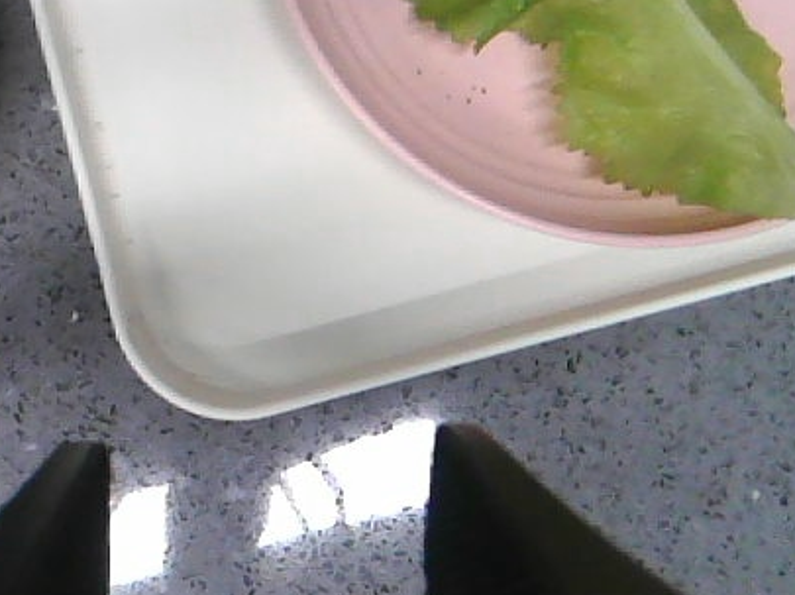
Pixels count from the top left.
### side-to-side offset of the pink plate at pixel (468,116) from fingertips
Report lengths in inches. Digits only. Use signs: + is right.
2.3

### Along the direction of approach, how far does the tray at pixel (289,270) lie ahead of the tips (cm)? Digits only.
14.6

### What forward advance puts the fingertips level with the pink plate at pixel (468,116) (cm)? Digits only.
16.5

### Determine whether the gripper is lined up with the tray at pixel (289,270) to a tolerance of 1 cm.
Nope

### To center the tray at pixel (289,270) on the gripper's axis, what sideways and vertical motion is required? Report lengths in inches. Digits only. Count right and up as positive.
0.4, -1.2

